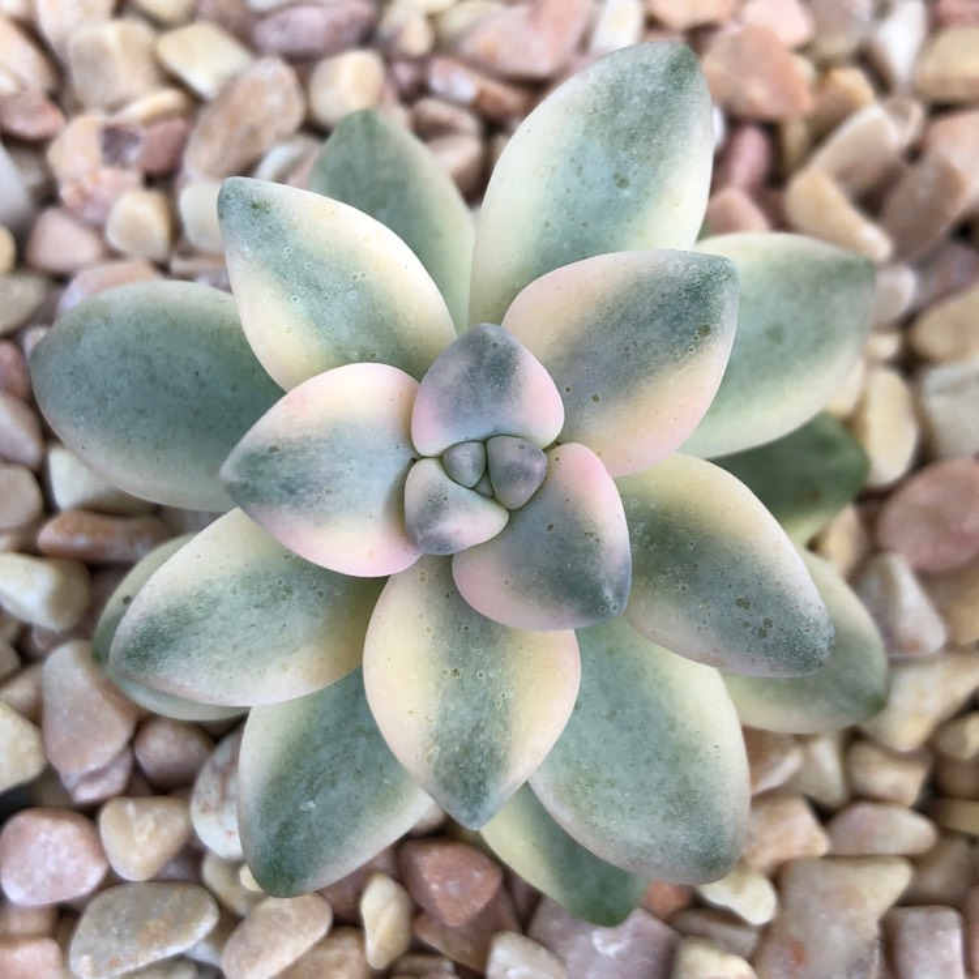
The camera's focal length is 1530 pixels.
The pebble near (82,712) and the fleshy leaf near (598,172): which is the larger item? Return JSON. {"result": "fleshy leaf"}
How much distance separates the camera from the pebble near (82,712)? Answer in m. Return JSON. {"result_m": 0.205}
How about the fleshy leaf near (598,172), does it exceed 0.054 meters across? Return JSON. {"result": false}
Give me the width of the rosette of leaves near (483,495), please. Answer in m. Return JSON. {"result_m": 0.085}
